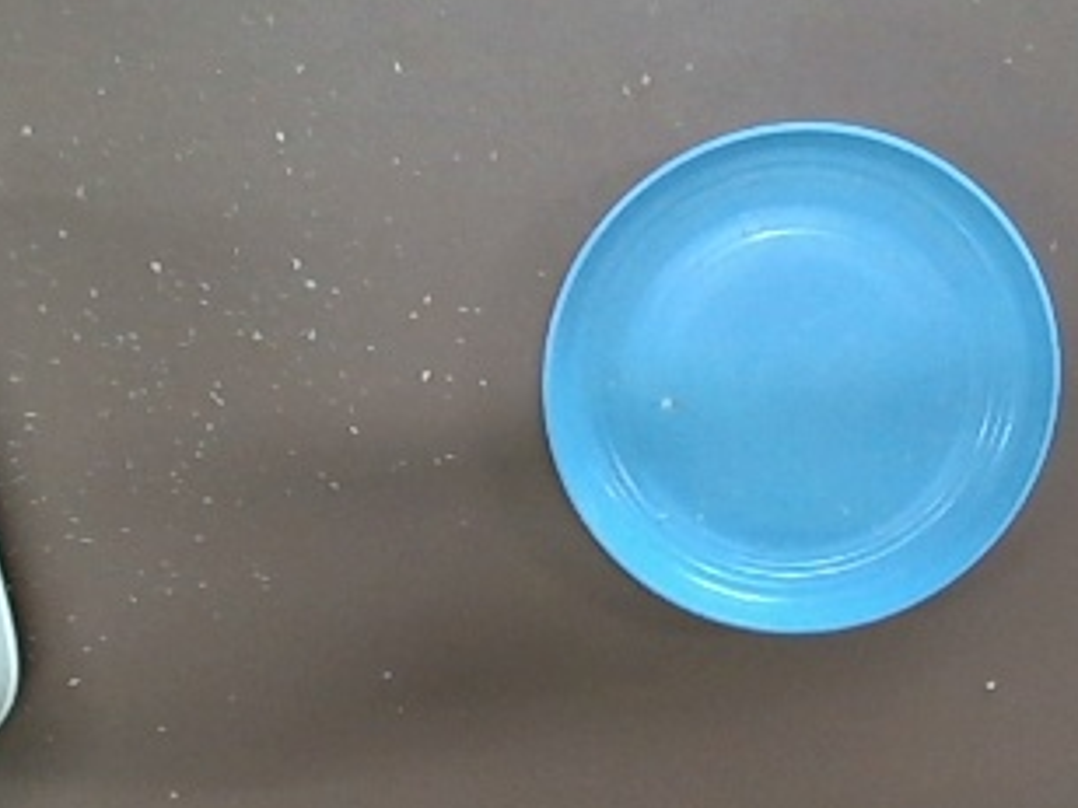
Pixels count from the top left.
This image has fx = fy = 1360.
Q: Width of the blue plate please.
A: 7.8 inches
